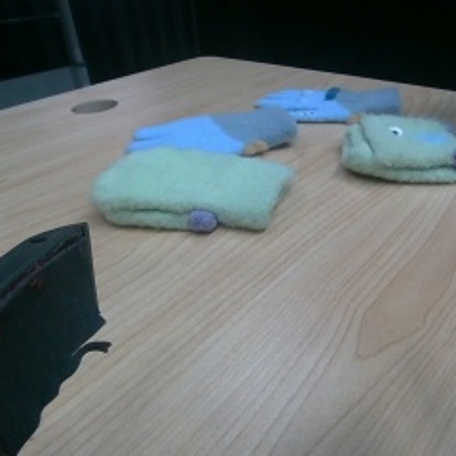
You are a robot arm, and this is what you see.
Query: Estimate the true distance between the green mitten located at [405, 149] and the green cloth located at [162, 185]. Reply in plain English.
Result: I get 15.7 cm.
